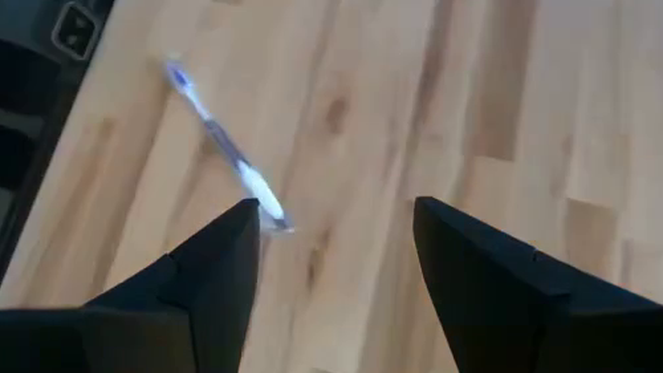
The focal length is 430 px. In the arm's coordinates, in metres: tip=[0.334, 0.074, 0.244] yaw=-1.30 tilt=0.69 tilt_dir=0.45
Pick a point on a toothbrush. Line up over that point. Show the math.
Toothbrush: pixel (275, 221)
Spot straight below the gripper: (361, 260)
Gap right in the picture ≈ -0.071 m
Gap up in the picture ≈ 0.031 m
Picture right, in the arm's axes = (cos(yaw), sin(yaw)) = (cos(-1.30), sin(-1.30)) = (0.267, -0.964)
Picture up, in the arm's axes = (-sin(yaw), cos(yaw)) = (0.964, 0.267)
Move = gap right × picture right + gap up × picture up = -0.071 × (0.267, -0.964) + 0.031 × (0.964, 0.267) = (0.011, 0.077) m
Target = tip + move = (0.334, 0.074) + (0.011, 0.077) = (0.345, 0.151) m
Length of the move = √(0.011² + 0.077²) = 0.078 m
Lined up before moving (within 0.02 m)? 0.078 ≥ 0.02, so no
